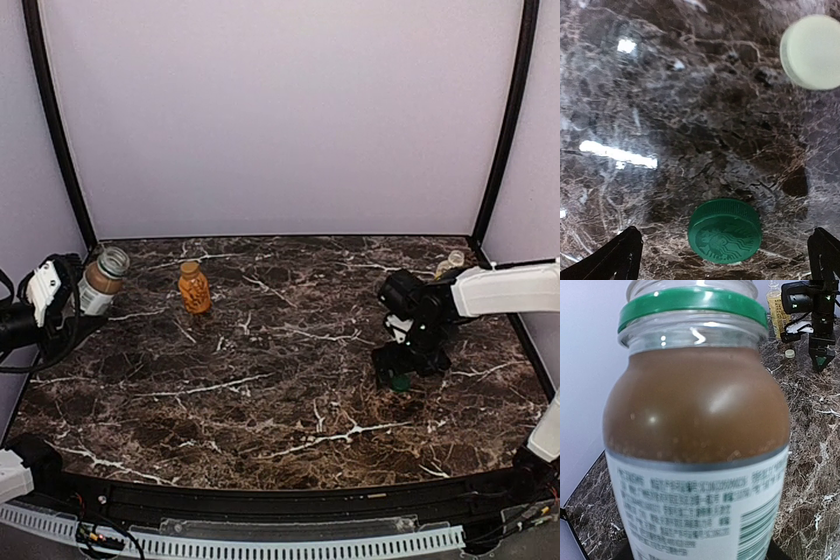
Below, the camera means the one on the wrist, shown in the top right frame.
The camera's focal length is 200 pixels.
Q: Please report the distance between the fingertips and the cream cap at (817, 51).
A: 3.9 inches
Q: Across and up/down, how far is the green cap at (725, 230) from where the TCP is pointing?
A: 0.0 inches left / 0.3 inches up
